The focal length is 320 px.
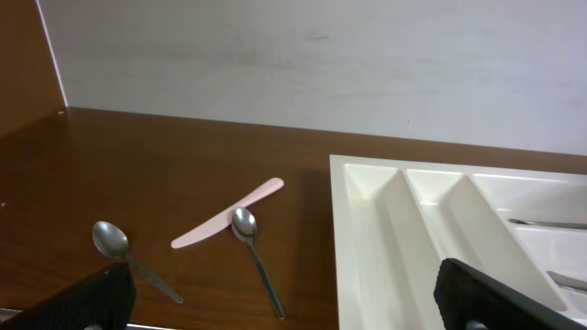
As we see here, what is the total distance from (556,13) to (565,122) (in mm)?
187

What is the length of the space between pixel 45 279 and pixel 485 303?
35.8 cm

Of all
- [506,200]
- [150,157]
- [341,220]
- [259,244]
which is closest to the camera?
[341,220]

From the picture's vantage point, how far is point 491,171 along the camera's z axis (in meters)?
0.41

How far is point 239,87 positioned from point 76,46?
32.8cm

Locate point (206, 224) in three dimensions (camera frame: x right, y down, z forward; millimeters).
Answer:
(-100, 68, 366)

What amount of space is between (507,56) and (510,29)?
4.3 centimetres

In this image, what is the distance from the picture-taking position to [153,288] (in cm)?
28.8

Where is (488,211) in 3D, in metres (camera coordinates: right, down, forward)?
(0.212, 0.051, 0.351)

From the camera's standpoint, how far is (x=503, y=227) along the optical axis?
0.32m

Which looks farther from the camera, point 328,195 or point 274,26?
point 274,26

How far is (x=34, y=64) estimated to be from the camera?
0.59m

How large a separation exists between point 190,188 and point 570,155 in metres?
0.66

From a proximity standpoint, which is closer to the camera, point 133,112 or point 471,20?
point 471,20

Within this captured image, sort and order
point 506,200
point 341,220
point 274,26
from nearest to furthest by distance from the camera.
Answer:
point 341,220
point 506,200
point 274,26

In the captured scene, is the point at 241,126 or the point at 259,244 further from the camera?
the point at 241,126

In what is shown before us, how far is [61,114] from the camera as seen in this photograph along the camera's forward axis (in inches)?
24.80

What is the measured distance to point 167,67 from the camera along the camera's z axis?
602 mm

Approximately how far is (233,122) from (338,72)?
0.734 ft

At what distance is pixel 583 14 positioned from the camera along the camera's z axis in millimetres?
488

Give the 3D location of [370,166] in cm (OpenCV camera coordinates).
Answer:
(9.7, 0.2, 41.1)

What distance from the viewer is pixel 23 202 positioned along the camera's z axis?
0.39m

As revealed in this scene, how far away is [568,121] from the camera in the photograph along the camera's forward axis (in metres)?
0.56
